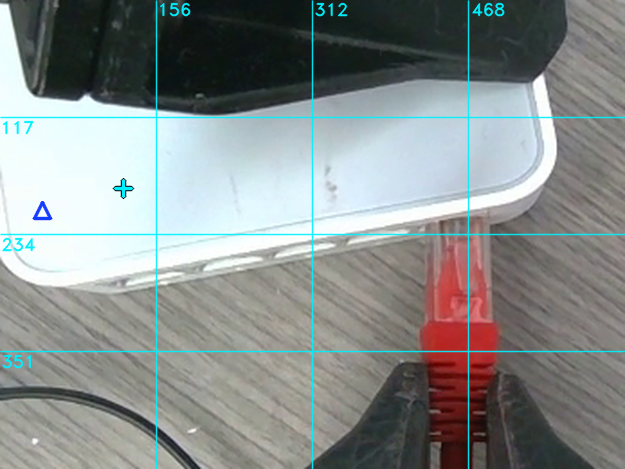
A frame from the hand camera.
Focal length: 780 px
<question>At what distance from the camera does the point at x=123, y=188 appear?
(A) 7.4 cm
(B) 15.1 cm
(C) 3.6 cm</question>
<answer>(B)</answer>
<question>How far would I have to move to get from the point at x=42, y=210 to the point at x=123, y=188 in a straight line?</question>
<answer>1.5 cm</answer>
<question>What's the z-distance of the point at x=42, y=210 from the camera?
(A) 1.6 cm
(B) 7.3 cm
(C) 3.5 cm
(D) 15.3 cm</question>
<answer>(D)</answer>
